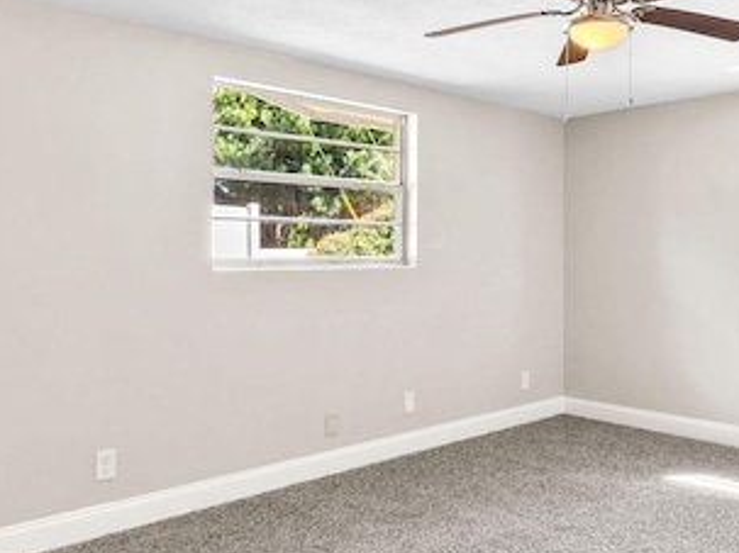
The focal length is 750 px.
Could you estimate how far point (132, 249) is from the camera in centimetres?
365

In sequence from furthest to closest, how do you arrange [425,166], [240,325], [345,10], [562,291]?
1. [562,291]
2. [425,166]
3. [240,325]
4. [345,10]

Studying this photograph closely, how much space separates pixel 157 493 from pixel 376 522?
1047 millimetres

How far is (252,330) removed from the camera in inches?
159

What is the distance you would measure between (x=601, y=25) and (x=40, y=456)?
286 cm

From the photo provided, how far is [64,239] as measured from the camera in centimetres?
346

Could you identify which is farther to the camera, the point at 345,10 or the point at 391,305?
the point at 391,305

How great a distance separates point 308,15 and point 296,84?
0.81 m

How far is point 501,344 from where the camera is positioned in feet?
17.2

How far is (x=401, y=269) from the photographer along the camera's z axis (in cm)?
467

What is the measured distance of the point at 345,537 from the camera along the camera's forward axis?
336cm

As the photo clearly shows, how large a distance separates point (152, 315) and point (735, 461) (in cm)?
335

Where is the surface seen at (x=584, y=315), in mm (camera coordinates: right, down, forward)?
(1639, 296, 5488)

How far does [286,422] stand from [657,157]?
3.03 meters

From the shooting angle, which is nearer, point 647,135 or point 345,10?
point 345,10

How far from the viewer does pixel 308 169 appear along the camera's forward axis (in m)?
4.37

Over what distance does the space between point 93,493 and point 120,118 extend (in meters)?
1.69

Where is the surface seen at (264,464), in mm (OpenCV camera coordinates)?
(-525, 989, 4088)

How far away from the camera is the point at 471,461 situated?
14.6 feet

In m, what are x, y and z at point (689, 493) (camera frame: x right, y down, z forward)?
(1.67, 1.13, 3.70)

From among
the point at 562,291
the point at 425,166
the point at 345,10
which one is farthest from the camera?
the point at 562,291

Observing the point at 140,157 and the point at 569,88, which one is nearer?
the point at 140,157

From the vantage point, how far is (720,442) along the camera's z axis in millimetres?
4617
